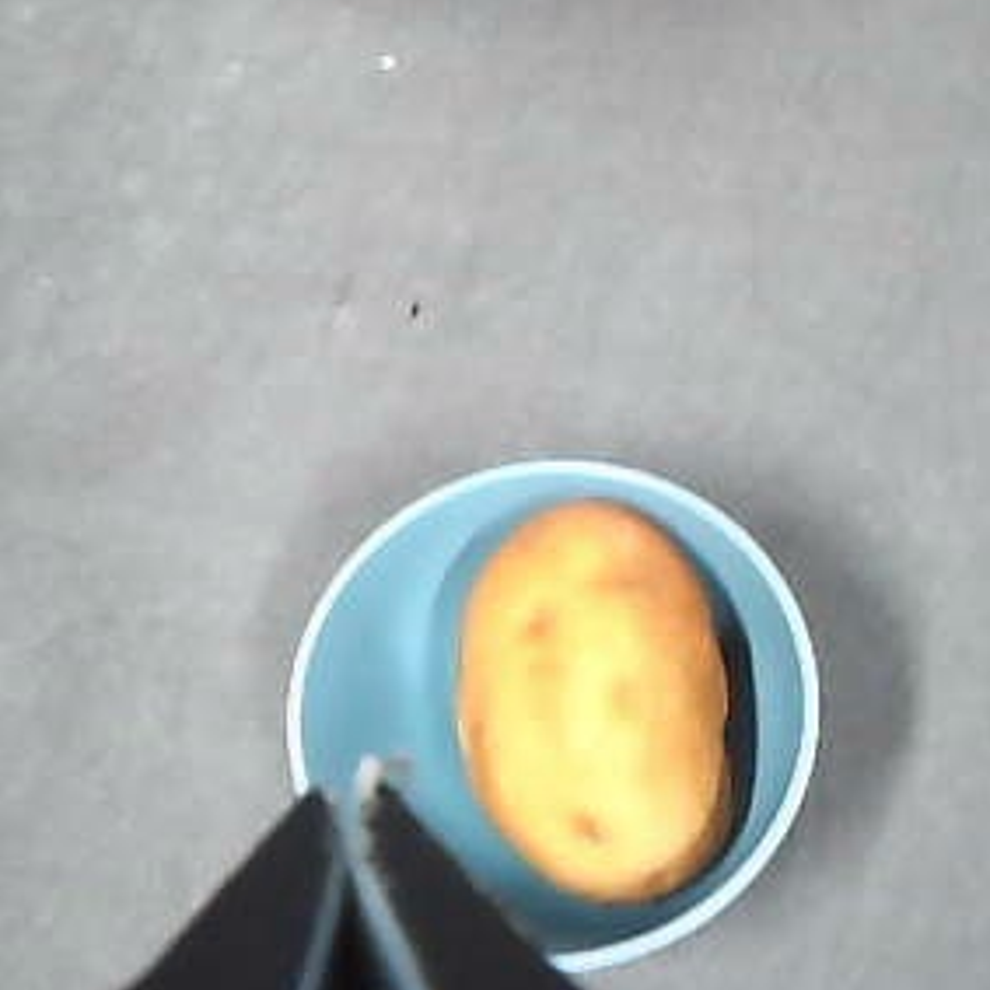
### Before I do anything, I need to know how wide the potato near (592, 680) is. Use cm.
6.2 centimeters

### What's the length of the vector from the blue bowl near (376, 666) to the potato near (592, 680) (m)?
0.070 meters

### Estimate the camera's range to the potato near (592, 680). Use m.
0.351 meters

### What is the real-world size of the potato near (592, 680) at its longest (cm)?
9.3 centimeters

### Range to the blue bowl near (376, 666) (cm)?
40.1 centimeters

